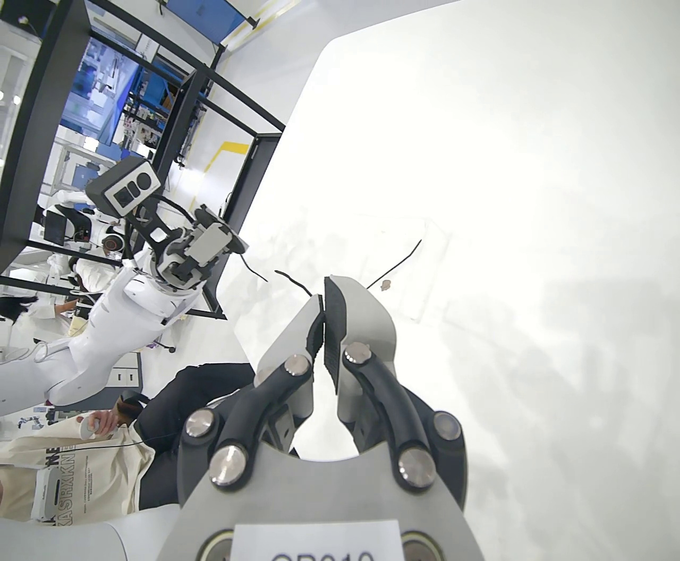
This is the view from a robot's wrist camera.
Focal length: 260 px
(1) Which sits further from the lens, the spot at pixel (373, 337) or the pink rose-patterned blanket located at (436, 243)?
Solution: Not visible
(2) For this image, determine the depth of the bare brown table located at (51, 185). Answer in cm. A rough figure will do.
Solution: No bare brown table in view
(3) Where in the image do you see a thin black strip, and how far from the camera (in cm)?
Solution: (293, 278), 41cm
